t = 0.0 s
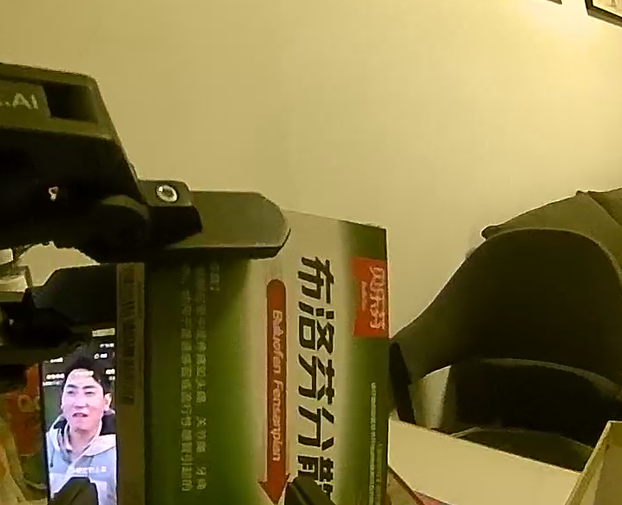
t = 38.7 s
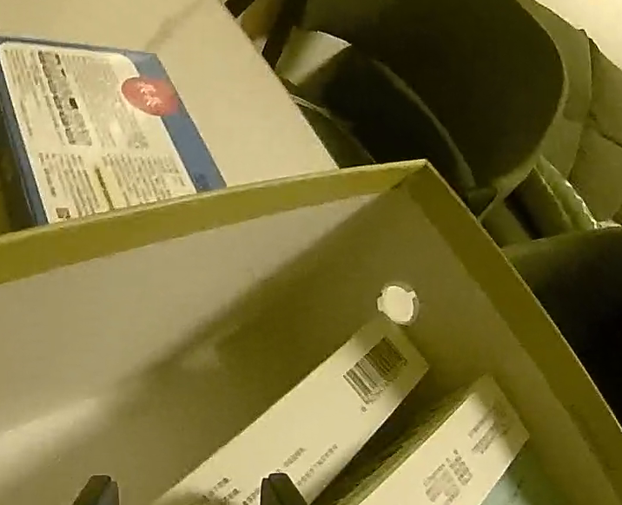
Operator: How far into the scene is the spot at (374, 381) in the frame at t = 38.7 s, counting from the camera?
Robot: Approximately 0.22 metres.
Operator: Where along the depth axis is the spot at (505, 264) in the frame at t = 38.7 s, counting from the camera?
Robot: It's 0.23 metres away.
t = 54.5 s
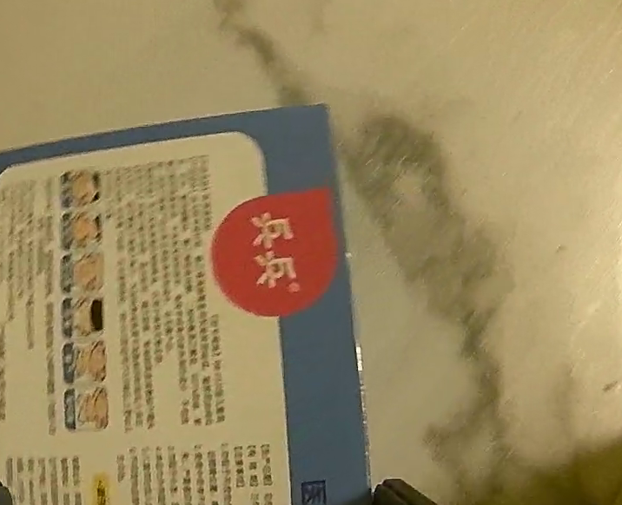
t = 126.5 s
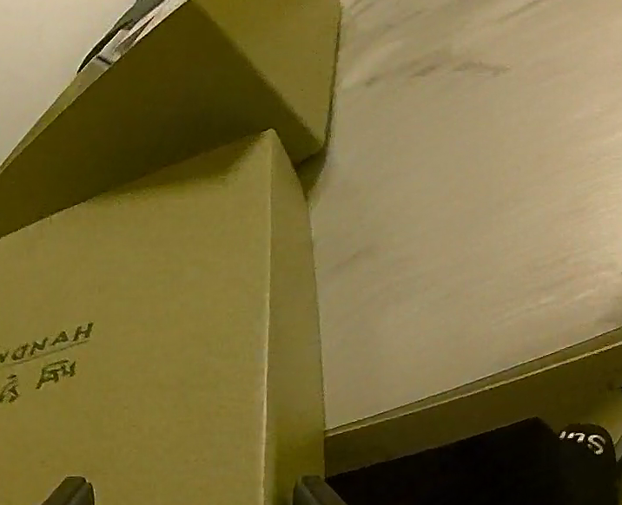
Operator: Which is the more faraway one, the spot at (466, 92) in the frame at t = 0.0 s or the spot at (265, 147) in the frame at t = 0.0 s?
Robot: That would be the spot at (466, 92) in the frame at t = 0.0 s.
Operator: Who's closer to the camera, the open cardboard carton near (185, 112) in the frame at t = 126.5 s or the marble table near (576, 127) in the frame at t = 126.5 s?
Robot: The marble table, it seems.
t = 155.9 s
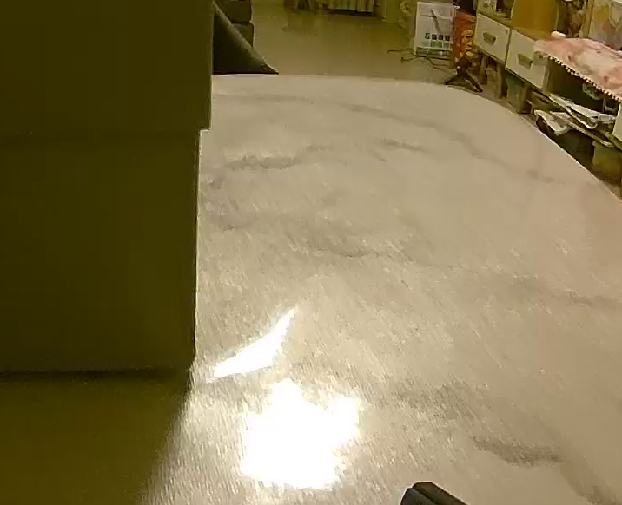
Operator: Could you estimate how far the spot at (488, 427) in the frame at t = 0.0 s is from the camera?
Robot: Somewhere near 1.32 metres.
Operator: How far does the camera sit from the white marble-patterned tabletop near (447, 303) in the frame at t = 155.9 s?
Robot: Maybe 0.22 metres.
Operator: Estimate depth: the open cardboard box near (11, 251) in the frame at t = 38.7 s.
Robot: It's about 0.11 metres away.
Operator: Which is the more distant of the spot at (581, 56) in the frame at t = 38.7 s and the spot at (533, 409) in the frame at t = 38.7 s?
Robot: Probably the spot at (581, 56) in the frame at t = 38.7 s.
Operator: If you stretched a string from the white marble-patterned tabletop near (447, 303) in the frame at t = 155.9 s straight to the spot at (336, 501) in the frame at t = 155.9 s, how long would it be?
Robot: Roughly 0.10 metres.
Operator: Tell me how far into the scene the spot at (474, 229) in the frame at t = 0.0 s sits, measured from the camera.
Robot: The spot at (474, 229) in the frame at t = 0.0 s sits about 1.53 metres away.
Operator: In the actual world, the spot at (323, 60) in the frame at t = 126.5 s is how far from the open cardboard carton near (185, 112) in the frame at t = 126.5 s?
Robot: I get 0.13 metres.
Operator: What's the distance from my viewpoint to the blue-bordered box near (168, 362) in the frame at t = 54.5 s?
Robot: The depth is 0.15 metres.
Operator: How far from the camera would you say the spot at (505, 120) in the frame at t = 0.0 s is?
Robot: Its depth is about 1.63 metres.
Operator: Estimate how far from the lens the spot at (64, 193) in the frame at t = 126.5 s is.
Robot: Somewhere near 0.42 metres.
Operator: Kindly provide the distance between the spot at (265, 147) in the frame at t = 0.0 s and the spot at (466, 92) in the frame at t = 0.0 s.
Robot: That's roughly 0.65 metres.
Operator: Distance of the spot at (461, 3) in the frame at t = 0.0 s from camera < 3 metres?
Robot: Yes.
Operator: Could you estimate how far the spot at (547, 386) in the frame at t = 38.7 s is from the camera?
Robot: Estimated at 0.23 metres.
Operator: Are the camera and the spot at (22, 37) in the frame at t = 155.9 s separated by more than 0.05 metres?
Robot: Yes.
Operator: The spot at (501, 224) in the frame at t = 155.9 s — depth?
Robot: 0.28 metres from the camera.
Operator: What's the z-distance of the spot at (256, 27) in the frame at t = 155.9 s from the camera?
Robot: That's 3.96 metres.
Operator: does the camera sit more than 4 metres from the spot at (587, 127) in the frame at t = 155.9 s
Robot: No.
